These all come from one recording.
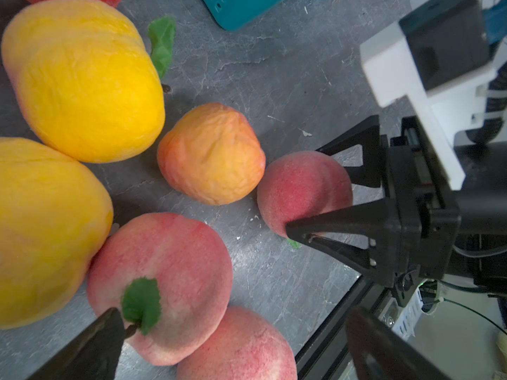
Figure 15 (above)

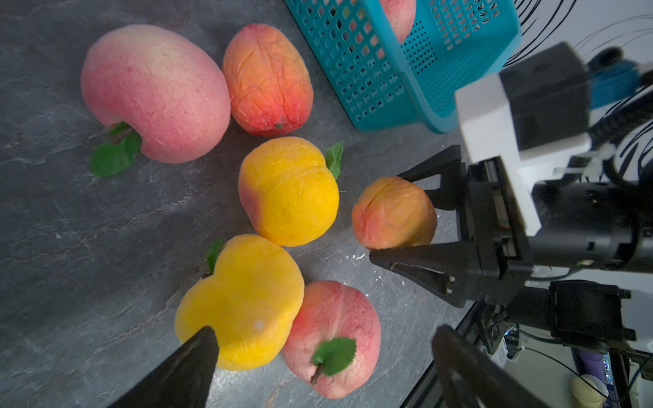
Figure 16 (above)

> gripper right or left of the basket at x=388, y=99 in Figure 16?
left
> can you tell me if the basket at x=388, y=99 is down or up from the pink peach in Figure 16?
up
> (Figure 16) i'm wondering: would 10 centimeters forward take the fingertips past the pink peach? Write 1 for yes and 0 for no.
1
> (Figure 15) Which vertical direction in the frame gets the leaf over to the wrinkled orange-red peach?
down
